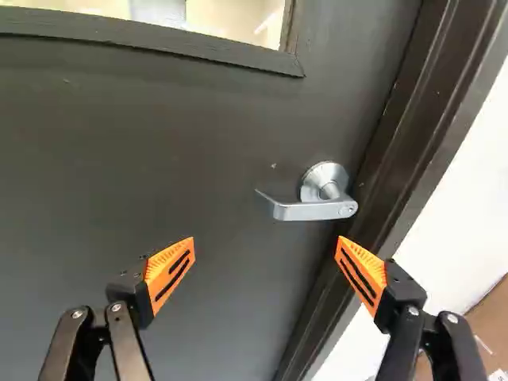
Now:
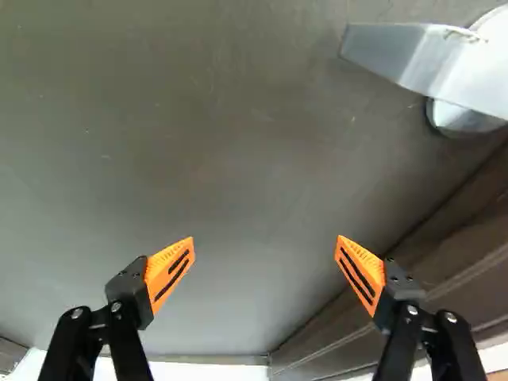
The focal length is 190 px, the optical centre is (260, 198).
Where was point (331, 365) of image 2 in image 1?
[307, 353]
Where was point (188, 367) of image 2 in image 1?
out of view
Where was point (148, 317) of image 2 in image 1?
on the gripper
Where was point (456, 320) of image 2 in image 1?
on the gripper
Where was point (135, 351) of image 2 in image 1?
on the gripper
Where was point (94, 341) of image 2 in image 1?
on the gripper
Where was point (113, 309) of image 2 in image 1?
on the gripper
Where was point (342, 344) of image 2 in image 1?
[309, 332]
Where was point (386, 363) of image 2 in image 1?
on the gripper
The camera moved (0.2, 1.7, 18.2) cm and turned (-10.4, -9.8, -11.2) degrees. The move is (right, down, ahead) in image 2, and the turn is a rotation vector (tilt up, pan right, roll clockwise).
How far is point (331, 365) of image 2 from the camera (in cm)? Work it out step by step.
Same point in image 1: (307, 353)
Lens distortion: small
Corrected for the turn = (307, 353) rotated by (10.4, 9.8, 11.2) degrees = (309, 316)
Disparity in y = 316 - 365 = -49 px
Pixels from centre = 316 - 198 = 118 px
Depth = (focal length × move down - pixels from centre × move ahead) / disparity = (190 × 1.7 - 118 × 18.2) / (-49) = (323 - 2147.6) / (-49) = -1824.6 / (-49) = 37.2 cm
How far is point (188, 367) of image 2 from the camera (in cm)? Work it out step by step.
Same point in image 1: out of view, so can't triangulate
Depth by eye ≈ 70.7 cm
